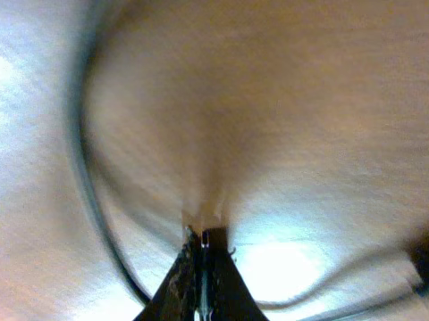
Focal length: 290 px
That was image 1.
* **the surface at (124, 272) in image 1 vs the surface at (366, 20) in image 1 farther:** The surface at (124, 272) in image 1
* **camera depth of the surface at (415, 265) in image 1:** 9.3 cm
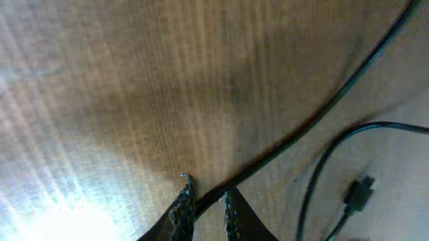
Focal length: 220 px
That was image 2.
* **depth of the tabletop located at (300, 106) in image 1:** 7.2 cm
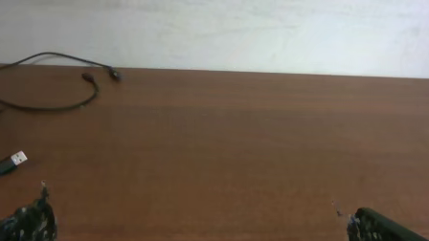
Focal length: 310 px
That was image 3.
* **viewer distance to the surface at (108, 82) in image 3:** 55.8 cm
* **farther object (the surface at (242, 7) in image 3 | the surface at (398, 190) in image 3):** The surface at (242, 7) in image 3
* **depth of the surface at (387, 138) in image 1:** 7.4 cm
